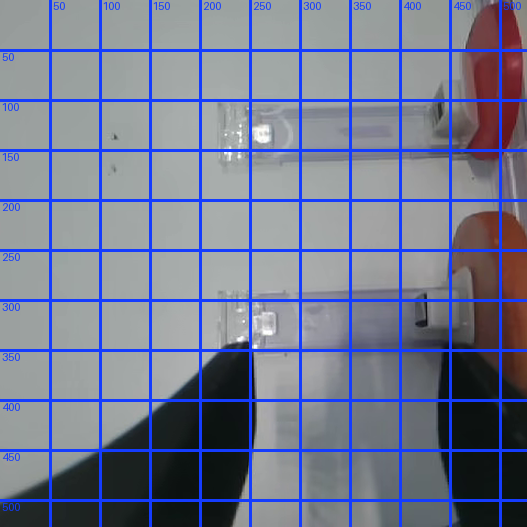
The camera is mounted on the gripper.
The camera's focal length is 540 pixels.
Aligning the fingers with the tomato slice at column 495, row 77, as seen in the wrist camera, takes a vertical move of 4.8 cm up.
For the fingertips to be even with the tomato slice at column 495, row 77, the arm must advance 17.2 cm.
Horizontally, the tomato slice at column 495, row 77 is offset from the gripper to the right.
